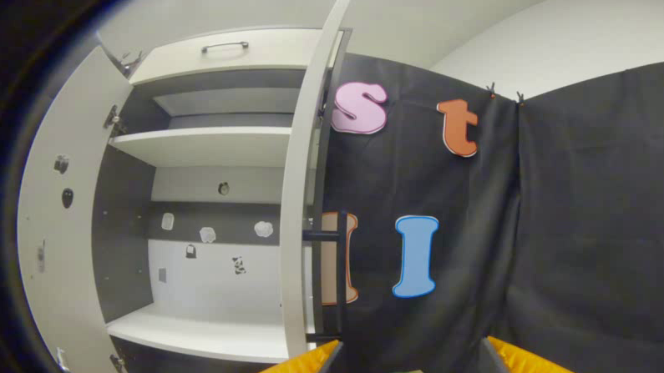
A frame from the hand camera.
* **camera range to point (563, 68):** 84.6cm.
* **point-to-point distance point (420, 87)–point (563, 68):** 81.9cm.
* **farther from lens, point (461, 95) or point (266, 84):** Point (461, 95).
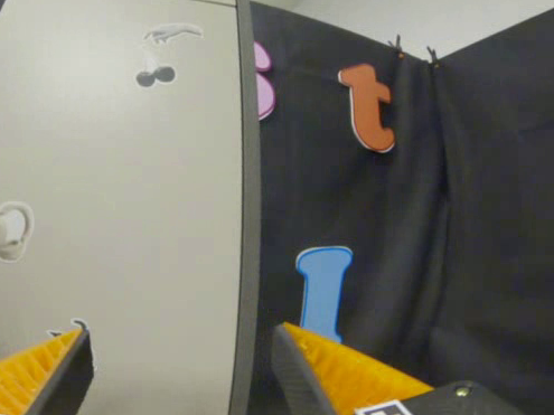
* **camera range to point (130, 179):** 26.3cm.
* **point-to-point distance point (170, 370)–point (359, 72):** 89.0cm.
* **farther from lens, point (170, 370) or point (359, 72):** Point (359, 72).
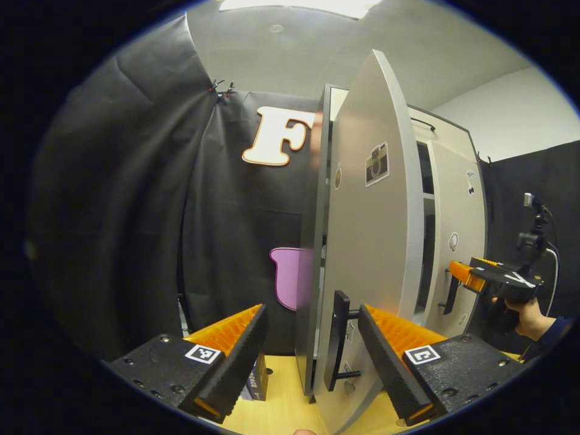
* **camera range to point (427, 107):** 146.3cm.
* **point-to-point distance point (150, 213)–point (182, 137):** 27.5cm.
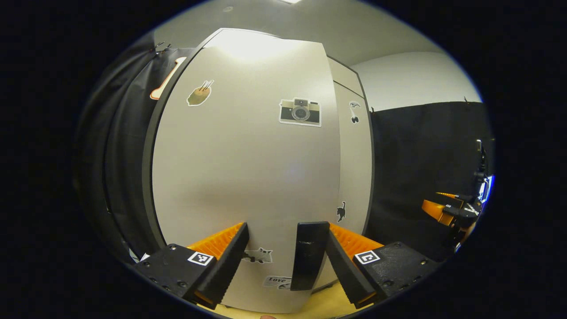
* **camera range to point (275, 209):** 12.6cm.
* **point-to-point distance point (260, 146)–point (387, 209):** 103.3cm.
